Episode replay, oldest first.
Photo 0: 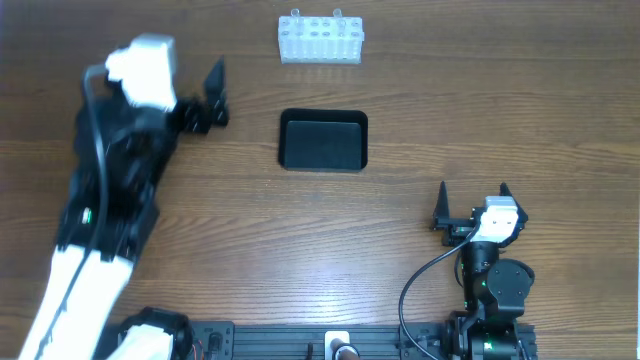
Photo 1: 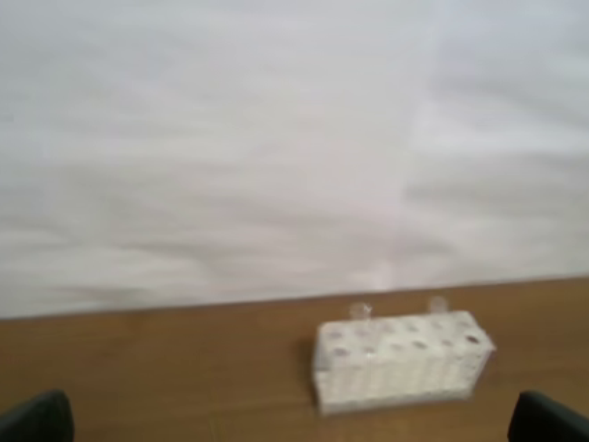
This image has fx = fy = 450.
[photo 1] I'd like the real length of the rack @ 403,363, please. Around 19.5 centimetres, longest side.
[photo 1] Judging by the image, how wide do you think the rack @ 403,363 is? Maybe 10.2 centimetres.
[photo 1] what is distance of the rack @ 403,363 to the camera I'd estimate 46.7 centimetres.
